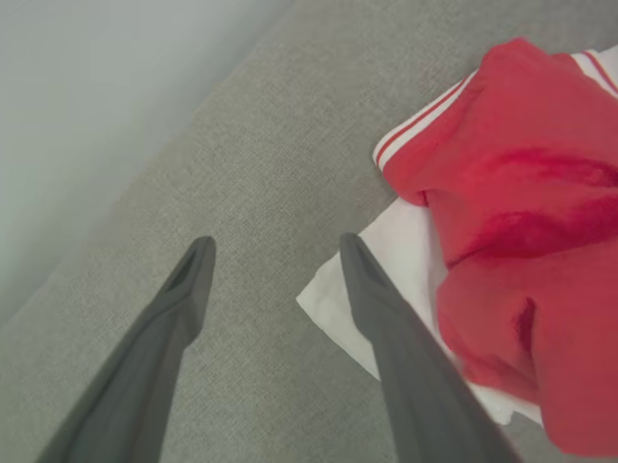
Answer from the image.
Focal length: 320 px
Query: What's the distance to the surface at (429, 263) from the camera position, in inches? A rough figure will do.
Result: Maybe 8 inches.
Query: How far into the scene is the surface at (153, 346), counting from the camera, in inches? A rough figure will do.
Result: 3 inches, roughly.
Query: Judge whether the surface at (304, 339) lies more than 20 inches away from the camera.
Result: No
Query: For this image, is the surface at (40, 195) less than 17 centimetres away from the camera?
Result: No
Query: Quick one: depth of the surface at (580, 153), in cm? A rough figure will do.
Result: I'd say 14 centimetres.
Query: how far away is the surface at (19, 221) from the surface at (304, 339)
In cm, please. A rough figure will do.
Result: I'd say 39 centimetres.
